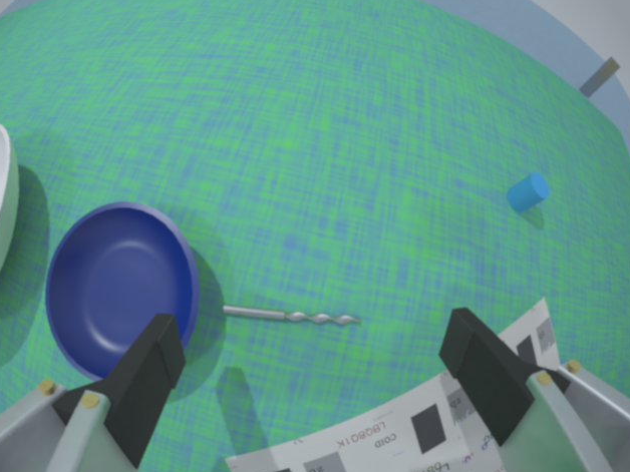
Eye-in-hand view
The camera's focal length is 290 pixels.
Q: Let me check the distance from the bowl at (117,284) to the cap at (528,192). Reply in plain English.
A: The distance is about 23.7 centimetres.
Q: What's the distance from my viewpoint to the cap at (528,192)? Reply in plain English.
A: It's 14.6 centimetres away.
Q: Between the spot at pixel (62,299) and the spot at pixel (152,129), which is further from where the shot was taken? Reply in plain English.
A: Farther: the spot at pixel (152,129)
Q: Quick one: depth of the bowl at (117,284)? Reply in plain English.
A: I'd estimate 11.5 centimetres.
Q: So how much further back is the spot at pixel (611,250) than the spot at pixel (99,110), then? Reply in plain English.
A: The spot at pixel (611,250) is farther by 3.0 centimetres.
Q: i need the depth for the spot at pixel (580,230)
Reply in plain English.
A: The spot at pixel (580,230) sits about 17.3 centimetres away.
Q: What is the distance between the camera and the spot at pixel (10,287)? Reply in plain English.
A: About 10.4 centimetres.
